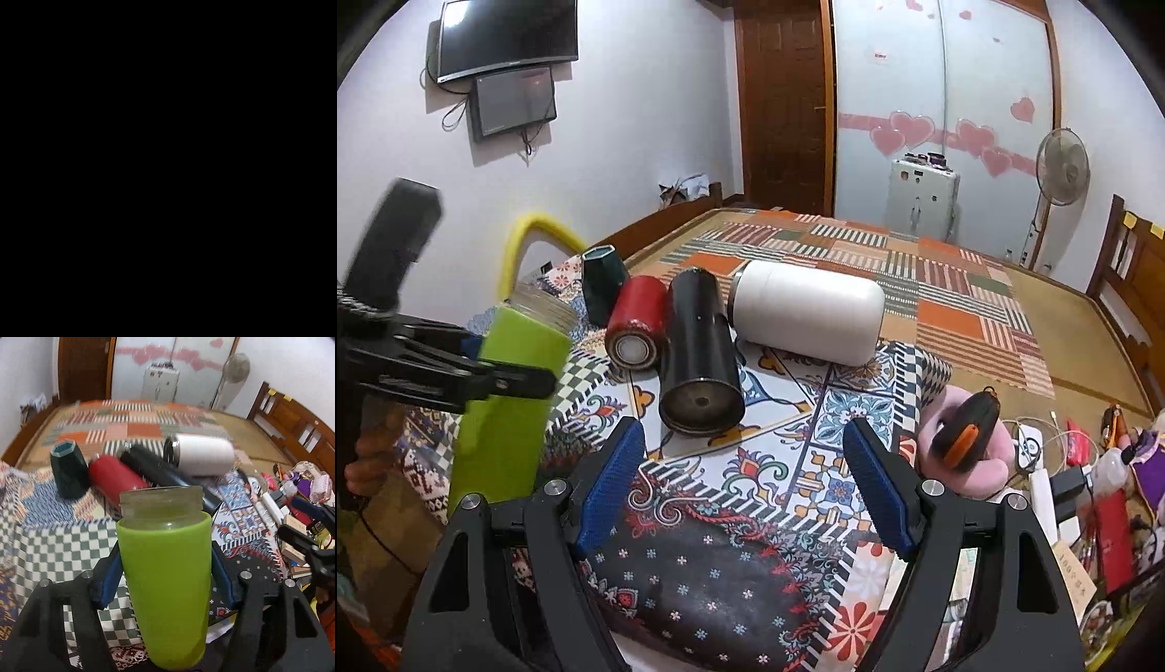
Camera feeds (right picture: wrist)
I need the width of the white cup at column 808, row 310. No need to be exact.
8 centimetres, roughly.
which is deeper the patchwork cloth at column 731, row 496 or the black cup at column 697, row 346
The black cup is farther.
The length of the white cup at column 808, row 310 is what? No need to be exact.
14 centimetres end to end.
